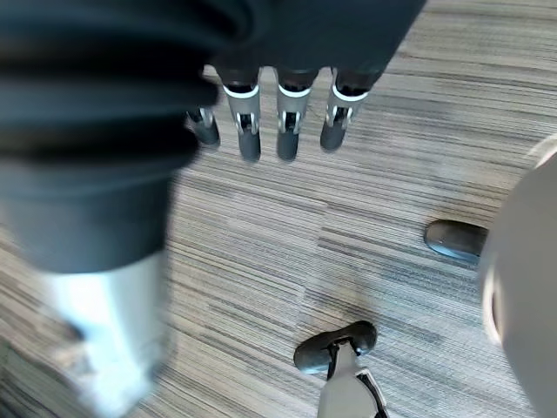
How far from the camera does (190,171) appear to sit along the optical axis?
63.4 centimetres

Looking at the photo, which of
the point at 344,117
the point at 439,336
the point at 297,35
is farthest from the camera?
the point at 439,336

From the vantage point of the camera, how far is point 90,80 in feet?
0.20

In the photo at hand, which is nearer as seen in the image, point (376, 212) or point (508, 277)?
point (508, 277)

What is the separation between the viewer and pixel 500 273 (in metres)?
0.18

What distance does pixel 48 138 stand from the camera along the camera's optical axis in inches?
2.60

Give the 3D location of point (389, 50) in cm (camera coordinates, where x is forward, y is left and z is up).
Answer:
(7.0, -3.2, 4.5)

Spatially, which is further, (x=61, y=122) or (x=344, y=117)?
(x=344, y=117)

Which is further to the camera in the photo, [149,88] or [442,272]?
[442,272]

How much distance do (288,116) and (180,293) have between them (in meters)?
0.59

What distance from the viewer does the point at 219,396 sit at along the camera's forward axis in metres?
0.61

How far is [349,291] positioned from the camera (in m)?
0.53

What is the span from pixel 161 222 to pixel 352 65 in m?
0.09

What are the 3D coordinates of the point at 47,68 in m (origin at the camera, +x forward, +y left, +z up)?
(0.057, 0.049, 0.033)

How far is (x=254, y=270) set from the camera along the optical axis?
1.900 feet

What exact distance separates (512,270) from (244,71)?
19.6 cm

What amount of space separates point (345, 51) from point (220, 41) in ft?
0.11

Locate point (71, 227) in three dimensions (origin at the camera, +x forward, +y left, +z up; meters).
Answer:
(0.083, 0.063, -0.003)

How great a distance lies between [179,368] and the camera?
0.65 m

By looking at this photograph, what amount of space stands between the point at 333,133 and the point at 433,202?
43.3cm

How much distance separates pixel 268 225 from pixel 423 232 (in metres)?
0.30

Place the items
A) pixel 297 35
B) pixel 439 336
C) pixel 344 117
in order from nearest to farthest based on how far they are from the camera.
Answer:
pixel 297 35 → pixel 344 117 → pixel 439 336

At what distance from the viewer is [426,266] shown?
48.7cm
